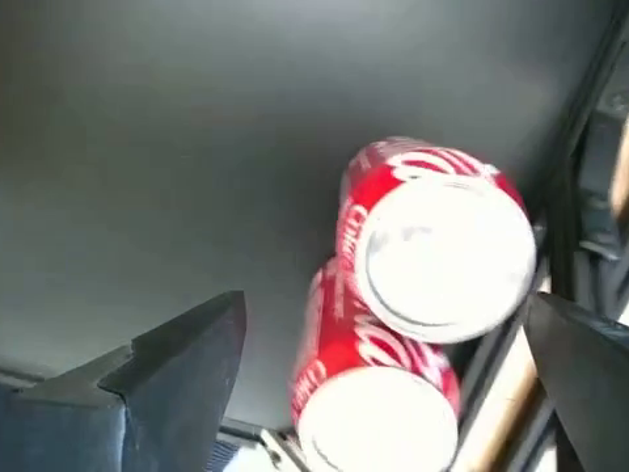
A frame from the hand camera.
- farther from camera: the surface at column 227, row 307 than the surface at column 430, row 258? Reply YES or NO.
= NO
- Judging from the image, how far is the surface at column 355, row 311 from the surface at column 430, row 258? (in metres) Just the number.
= 0.047
- What's the range from the camera to the surface at column 611, row 268? (in metres) Just the number.
= 0.193
